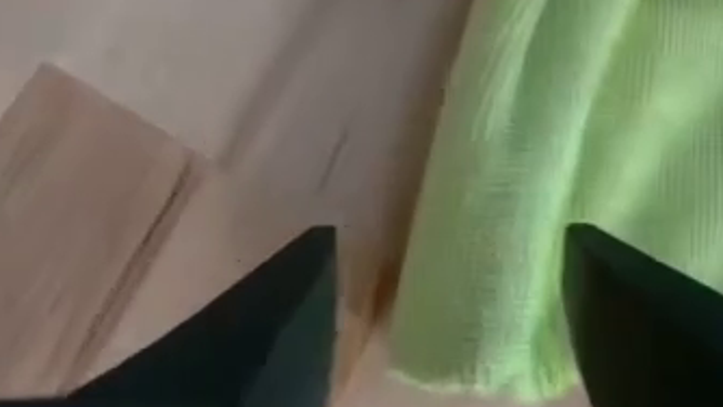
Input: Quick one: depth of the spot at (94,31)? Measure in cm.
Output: 14.1 cm
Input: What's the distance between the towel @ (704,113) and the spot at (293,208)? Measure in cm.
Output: 10.3 cm
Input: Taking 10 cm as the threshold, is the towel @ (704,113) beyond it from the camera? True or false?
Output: true
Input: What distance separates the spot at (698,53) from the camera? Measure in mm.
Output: 166 mm
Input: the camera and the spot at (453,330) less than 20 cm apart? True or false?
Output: true
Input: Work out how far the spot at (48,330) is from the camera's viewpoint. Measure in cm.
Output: 13.7 cm
